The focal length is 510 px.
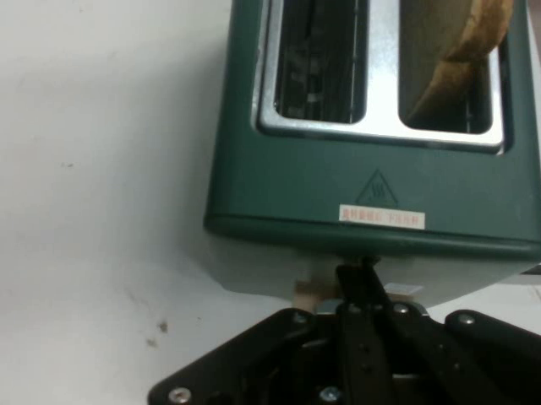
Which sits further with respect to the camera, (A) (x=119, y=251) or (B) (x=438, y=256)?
(A) (x=119, y=251)

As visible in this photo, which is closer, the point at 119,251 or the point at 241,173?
the point at 241,173

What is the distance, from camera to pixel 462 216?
189 mm

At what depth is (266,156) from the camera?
0.634ft

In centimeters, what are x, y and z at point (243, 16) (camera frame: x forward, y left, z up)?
(21.5, 1.2, 7.8)

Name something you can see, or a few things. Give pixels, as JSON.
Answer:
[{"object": "lever", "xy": [312, 294]}]

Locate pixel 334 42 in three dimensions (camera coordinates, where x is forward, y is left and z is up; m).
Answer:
(0.227, -0.028, 0.071)

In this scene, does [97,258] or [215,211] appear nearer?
[215,211]

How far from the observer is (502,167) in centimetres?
19.5

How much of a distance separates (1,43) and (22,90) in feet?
0.15

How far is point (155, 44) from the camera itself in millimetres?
394

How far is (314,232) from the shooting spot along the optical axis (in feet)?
0.61

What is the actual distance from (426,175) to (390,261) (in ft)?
0.12

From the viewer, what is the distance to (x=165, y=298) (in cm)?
33.5

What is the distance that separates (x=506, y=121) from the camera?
20.1cm

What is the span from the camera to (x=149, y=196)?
35.6 centimetres

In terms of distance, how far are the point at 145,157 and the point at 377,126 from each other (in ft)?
0.70
